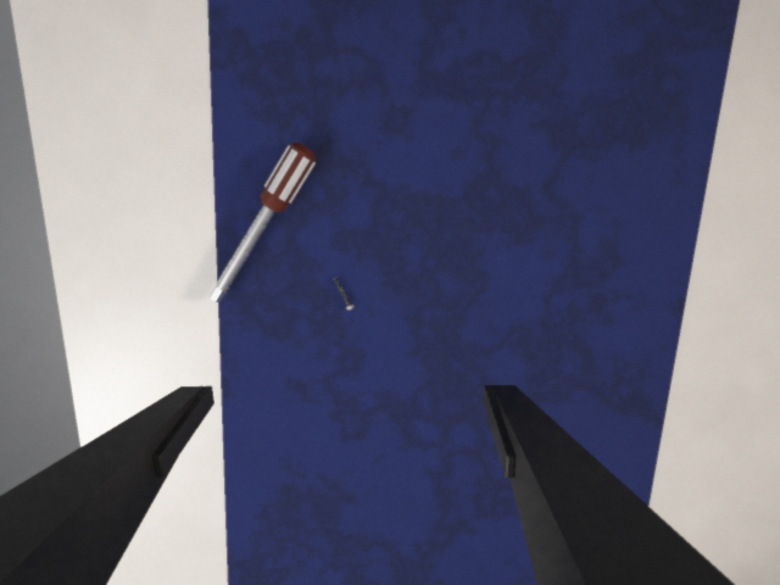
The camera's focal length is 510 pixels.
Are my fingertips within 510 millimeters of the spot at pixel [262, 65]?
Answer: yep
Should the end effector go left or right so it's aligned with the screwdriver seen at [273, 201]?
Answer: Left, that's it.
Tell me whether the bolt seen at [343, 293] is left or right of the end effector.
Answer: Should be left.
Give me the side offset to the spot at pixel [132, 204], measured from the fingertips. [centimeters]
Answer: Looks like 16.8 centimeters to the left.
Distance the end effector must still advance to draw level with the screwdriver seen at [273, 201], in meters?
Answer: Estimated 0.181 meters.
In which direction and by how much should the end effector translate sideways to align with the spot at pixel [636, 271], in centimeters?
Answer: Maybe 17.6 centimeters to the right.
